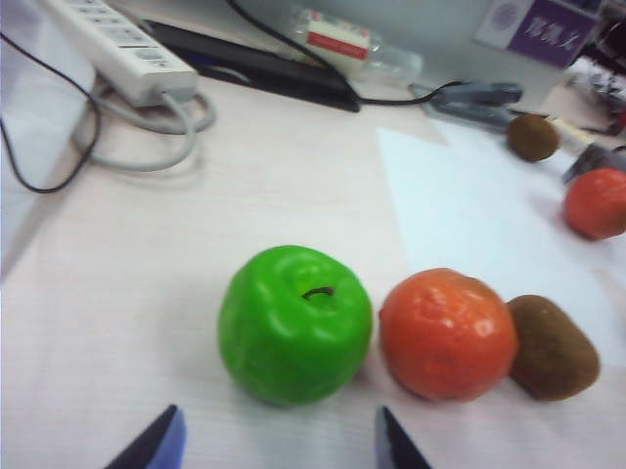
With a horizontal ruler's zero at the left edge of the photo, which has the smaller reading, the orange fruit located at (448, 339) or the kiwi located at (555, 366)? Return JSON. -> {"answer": "the orange fruit"}
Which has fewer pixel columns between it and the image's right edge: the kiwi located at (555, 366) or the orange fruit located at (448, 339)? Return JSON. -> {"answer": "the kiwi"}
